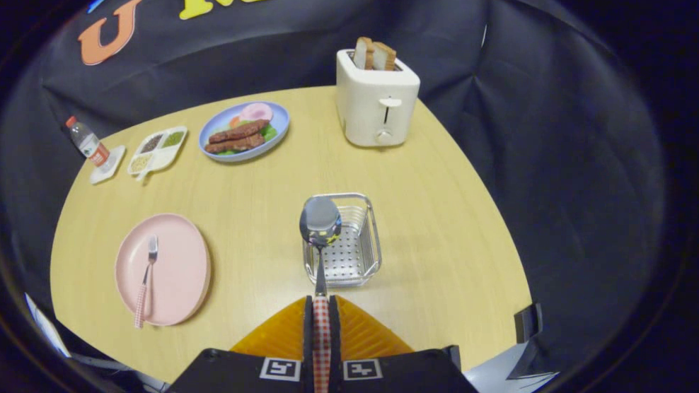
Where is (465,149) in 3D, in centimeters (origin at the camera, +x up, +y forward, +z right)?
(24.8, 93.6, 53.8)

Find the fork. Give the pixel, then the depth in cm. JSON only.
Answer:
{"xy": [146, 279], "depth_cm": 23.1}

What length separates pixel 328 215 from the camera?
0.19 metres

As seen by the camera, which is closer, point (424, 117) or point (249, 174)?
point (249, 174)

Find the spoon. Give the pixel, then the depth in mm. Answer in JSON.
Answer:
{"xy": [320, 224], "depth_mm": 182}

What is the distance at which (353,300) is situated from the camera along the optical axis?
27.1cm

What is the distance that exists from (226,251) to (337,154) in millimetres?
280

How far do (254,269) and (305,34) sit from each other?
74.0cm

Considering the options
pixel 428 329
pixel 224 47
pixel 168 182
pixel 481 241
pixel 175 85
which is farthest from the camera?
pixel 175 85

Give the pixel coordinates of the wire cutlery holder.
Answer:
(359, 252)

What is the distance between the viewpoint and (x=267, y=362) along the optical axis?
0.183ft

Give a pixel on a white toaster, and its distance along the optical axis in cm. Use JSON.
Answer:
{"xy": [376, 100], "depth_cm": 34.2}

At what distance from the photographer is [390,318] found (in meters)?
0.26

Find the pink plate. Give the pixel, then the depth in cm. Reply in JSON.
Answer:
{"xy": [182, 273], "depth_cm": 25.5}

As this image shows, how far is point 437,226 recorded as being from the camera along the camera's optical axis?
34.9cm

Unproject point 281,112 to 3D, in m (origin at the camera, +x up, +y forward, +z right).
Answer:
(0.223, 0.472, -0.150)

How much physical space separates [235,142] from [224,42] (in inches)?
18.20

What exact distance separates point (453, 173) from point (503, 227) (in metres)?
0.16

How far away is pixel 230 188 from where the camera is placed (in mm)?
365

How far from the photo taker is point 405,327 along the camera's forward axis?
0.818 feet

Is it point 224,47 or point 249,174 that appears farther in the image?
point 224,47

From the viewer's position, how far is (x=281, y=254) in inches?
11.94
